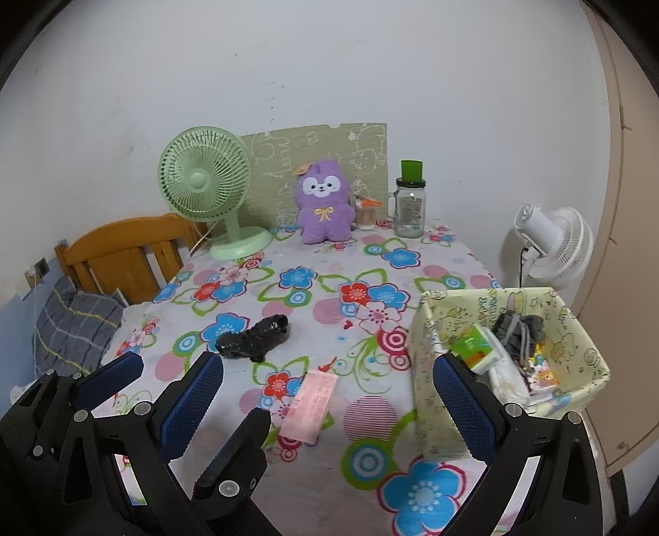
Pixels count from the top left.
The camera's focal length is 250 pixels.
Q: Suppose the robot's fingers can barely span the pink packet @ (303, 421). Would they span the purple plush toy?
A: no
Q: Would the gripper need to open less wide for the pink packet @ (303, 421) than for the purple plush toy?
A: yes
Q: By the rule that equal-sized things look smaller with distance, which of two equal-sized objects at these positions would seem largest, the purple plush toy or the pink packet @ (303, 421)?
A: the pink packet
